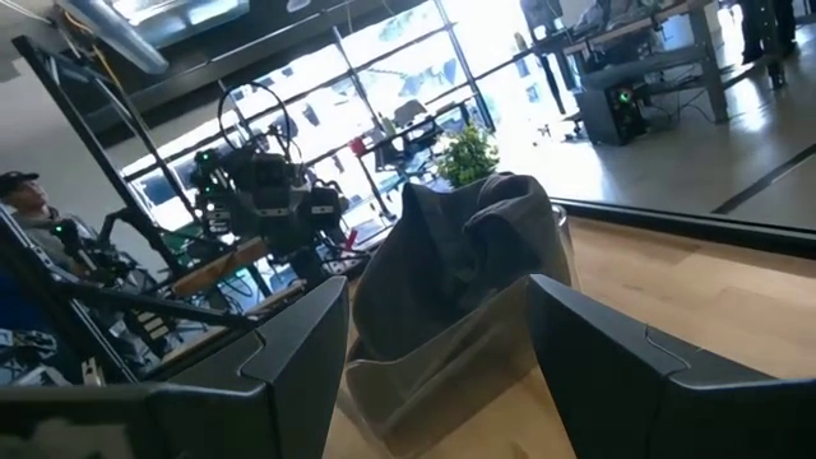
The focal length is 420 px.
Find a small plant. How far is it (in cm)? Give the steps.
Location: (468, 161)
Edge pixels: (444, 178), (489, 142)
Size in pixels = √((489 − 444)² + (178 − 142)²) = 58 px
Physical size ≈ 10.2 cm
Depth = focal length × physical size ÷ size in pixels = 420 × 10.2 ÷ 58 = 73.9 cm
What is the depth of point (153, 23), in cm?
382.7
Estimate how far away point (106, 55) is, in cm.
405.1
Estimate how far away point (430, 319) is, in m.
0.429
